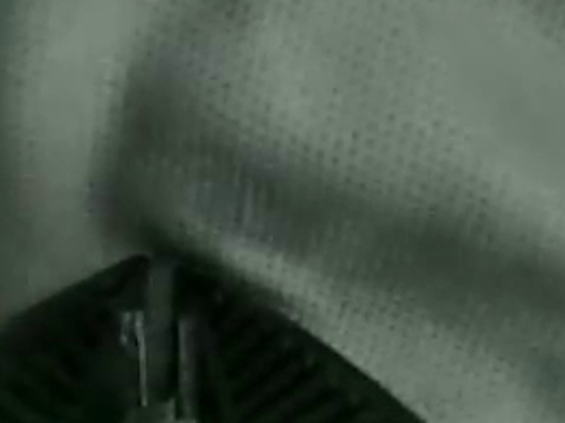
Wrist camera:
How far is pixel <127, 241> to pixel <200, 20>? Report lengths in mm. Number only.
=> 30
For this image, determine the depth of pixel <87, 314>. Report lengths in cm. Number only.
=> 10.7
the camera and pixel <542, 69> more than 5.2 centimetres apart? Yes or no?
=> yes
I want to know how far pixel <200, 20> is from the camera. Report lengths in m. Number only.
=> 0.111
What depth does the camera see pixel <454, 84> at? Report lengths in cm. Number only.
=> 11.5
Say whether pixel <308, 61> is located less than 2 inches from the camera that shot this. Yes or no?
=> no
